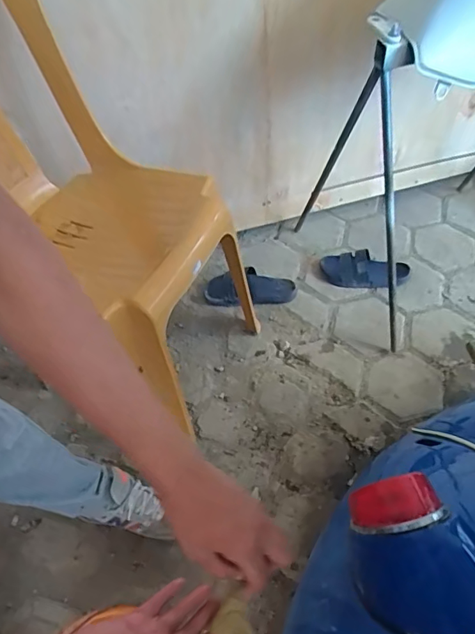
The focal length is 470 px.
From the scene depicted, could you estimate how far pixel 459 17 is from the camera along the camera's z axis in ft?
3.67

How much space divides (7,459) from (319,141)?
1067mm

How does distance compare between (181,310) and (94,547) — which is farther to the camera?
(181,310)

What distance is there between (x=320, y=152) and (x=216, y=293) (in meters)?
0.45

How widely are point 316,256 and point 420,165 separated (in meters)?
0.40

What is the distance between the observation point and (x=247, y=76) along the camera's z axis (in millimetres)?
1310

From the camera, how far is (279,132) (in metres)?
1.37

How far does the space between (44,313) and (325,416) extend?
2.842 feet

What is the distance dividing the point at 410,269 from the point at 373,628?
1156 millimetres

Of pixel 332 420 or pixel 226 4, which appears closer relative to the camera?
pixel 332 420

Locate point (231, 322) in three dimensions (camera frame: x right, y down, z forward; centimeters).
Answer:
(-1.0, 3.6, 132.8)

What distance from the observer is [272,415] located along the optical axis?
44.09 inches

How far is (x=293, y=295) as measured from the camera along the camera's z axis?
53.08 inches

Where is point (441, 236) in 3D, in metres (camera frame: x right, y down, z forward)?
(0.633, -0.221, 1.503)

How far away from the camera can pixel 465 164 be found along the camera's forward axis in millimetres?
1509

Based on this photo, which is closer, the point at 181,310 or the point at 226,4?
the point at 226,4

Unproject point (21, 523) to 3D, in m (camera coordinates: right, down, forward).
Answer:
(-0.467, 0.456, 0.977)

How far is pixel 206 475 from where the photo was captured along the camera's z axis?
0.39m

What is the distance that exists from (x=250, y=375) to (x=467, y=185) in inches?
39.02

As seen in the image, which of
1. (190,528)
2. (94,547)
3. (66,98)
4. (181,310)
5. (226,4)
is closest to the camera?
(190,528)

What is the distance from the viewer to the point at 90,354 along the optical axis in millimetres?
366

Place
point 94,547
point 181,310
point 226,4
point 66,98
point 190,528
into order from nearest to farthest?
point 190,528 < point 94,547 < point 66,98 < point 226,4 < point 181,310

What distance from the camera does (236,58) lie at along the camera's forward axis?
4.181 feet
